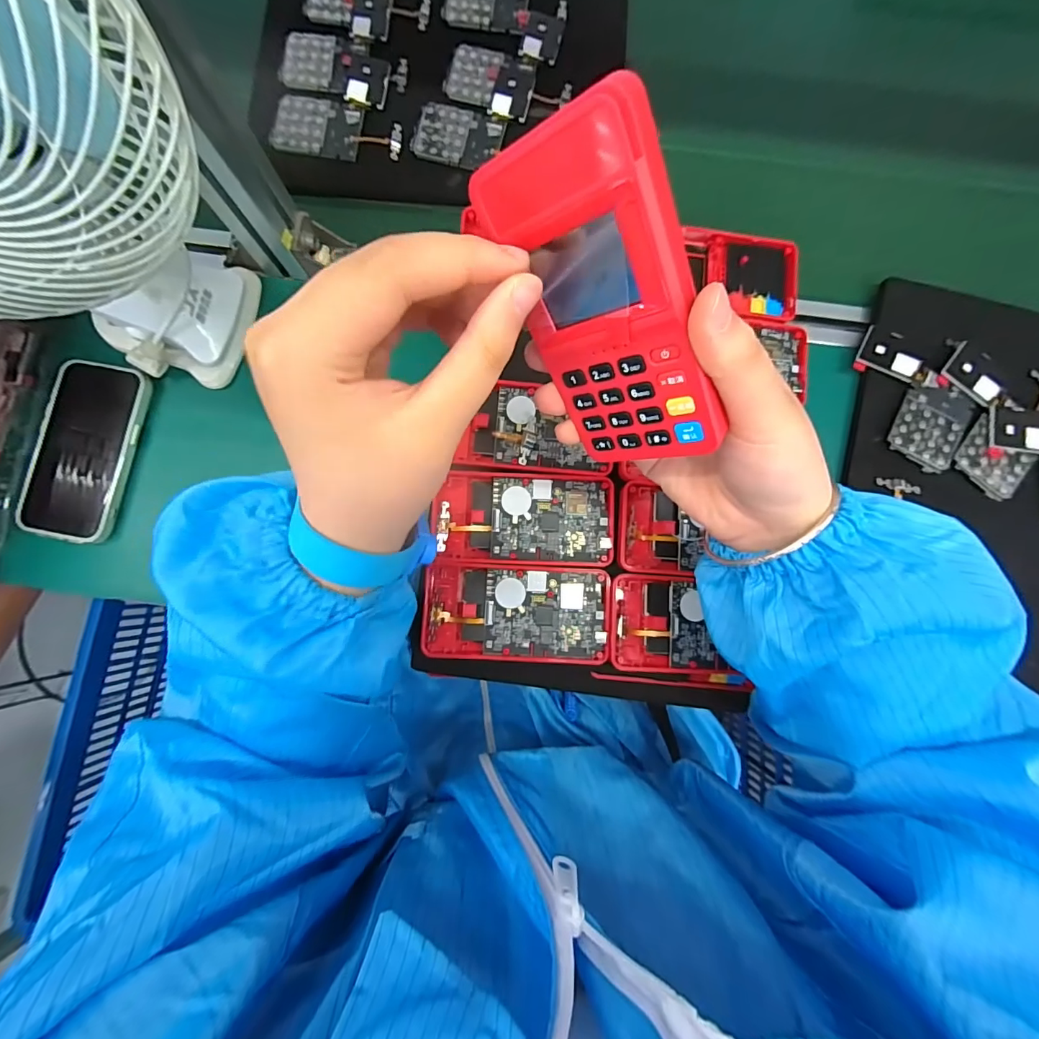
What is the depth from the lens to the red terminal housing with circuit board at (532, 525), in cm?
30.5
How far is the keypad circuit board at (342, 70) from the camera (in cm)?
42.3
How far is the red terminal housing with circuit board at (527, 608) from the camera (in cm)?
29.7
